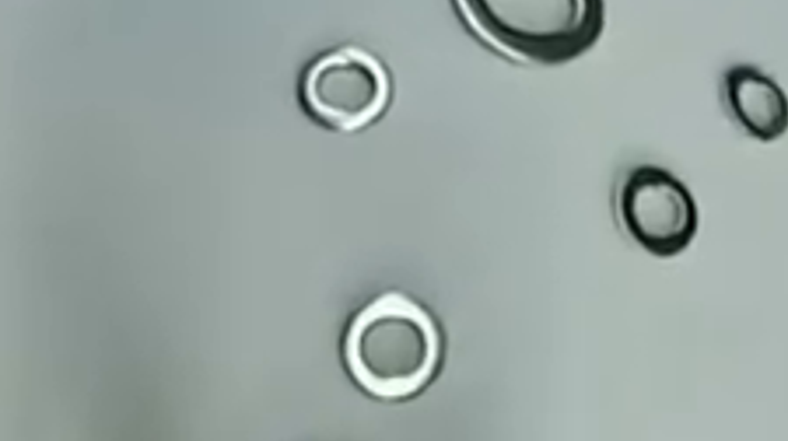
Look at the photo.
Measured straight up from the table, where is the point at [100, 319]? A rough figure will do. around 0 millimetres
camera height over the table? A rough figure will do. around 131 millimetres
